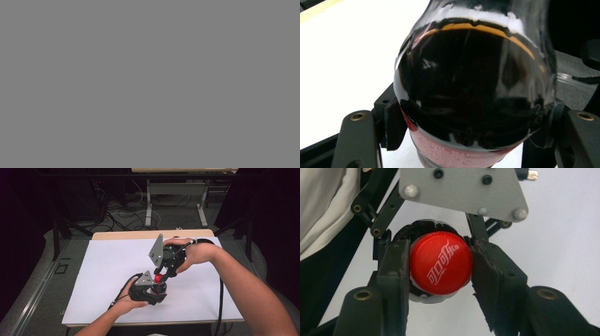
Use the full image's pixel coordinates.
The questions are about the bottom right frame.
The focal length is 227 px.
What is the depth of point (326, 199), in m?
0.328
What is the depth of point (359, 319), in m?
0.060
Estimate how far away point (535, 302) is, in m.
0.066
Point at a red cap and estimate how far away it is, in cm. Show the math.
Position in the image: (440, 261)
Endpoints: (440, 231), (440, 294)
Apparent span = 294 - 231 = 63 px
Actual span: about 2.7 cm
Distance = focal length * actual span / apparent span = 227 * 2.7 / 63 = 9.7 cm
